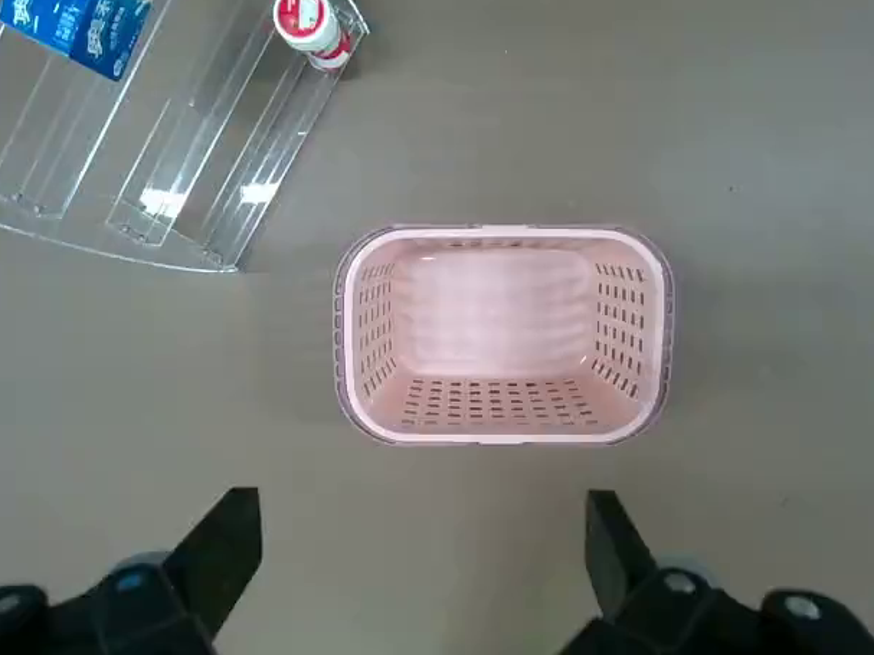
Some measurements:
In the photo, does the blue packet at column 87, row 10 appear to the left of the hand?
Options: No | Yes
Yes
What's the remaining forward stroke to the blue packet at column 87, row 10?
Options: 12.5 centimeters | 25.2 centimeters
25.2 centimeters
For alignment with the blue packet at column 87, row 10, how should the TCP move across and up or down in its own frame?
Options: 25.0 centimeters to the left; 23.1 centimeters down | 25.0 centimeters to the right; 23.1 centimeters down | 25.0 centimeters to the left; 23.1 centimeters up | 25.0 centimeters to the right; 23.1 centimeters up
25.0 centimeters to the left; 23.1 centimeters up
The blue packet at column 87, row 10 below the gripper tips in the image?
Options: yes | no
no
